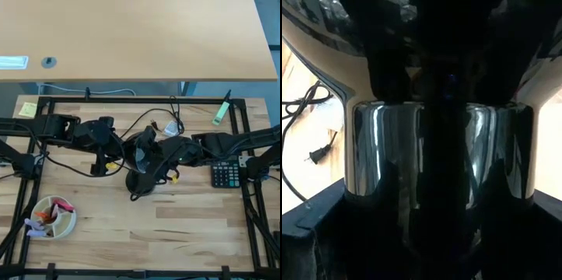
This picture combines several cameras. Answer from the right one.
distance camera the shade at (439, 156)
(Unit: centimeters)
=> It's roughly 6.5 centimeters from the lens.
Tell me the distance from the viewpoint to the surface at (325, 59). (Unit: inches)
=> Somewhere near 2.5 inches.
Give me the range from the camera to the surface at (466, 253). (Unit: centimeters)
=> 7.3 centimeters.
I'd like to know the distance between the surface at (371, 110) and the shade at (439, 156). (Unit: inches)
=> I get 0.9 inches.
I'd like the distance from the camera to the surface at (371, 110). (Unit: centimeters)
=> It's roughly 6.7 centimeters from the lens.
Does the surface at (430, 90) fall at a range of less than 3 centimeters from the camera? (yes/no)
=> no
